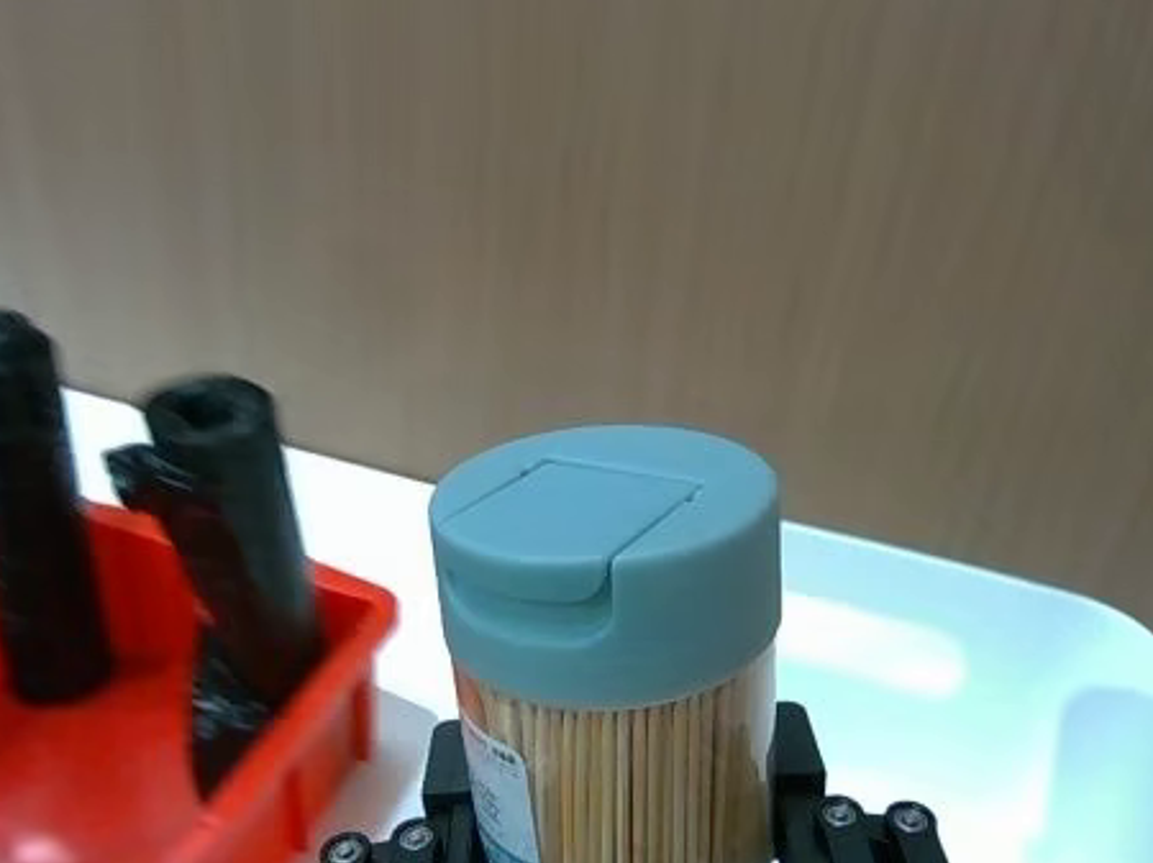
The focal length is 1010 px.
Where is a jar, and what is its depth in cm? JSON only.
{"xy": [605, 554], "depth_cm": 11.4}
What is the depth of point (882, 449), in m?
0.506
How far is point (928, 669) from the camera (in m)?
0.383
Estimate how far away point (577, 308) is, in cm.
52.0
